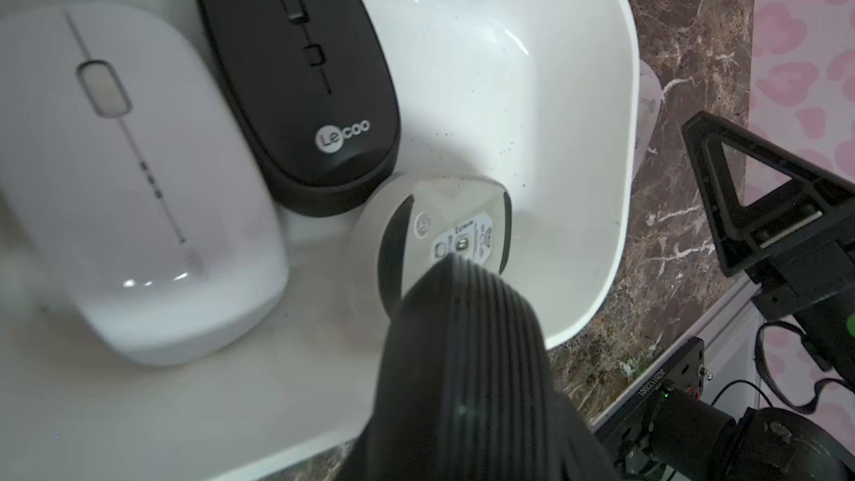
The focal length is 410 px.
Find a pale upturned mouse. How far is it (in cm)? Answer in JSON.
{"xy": [451, 228], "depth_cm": 16.9}
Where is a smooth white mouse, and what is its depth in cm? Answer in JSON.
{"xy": [111, 173], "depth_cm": 11.5}
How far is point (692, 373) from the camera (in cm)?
43.7
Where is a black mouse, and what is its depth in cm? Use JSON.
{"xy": [298, 72], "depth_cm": 14.4}
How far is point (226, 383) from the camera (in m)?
0.142
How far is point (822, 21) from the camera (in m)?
0.484
